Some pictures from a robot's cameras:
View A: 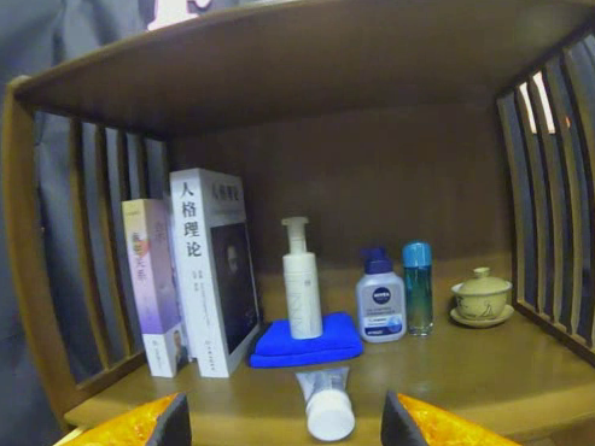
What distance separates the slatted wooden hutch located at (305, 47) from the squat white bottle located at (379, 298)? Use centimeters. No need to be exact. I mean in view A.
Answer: 34 cm
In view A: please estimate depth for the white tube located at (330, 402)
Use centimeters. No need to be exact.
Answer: 27 cm
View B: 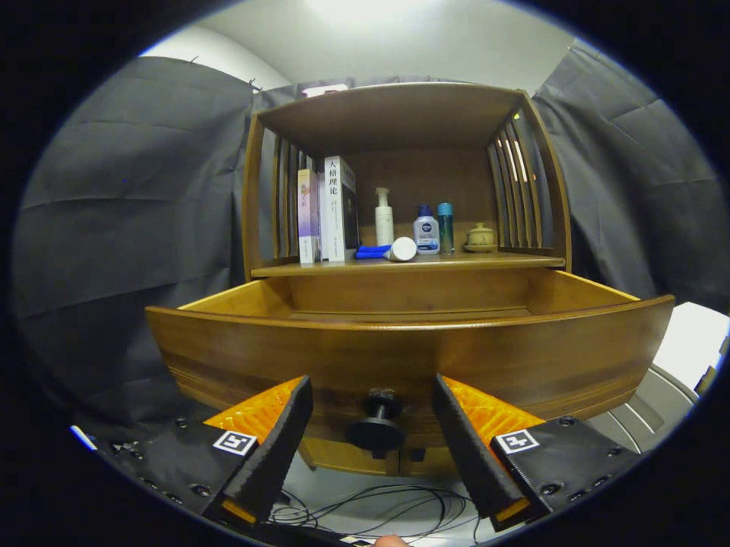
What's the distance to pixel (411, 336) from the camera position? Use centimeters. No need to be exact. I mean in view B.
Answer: 14 cm
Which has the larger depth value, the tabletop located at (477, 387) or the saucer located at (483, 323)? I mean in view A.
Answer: The saucer
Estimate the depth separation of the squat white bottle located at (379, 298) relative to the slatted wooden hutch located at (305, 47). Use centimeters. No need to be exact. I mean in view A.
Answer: 13 cm
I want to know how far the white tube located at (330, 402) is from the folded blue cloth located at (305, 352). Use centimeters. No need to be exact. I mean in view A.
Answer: 17 cm
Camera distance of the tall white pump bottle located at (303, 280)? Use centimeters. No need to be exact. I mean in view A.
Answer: 50 cm
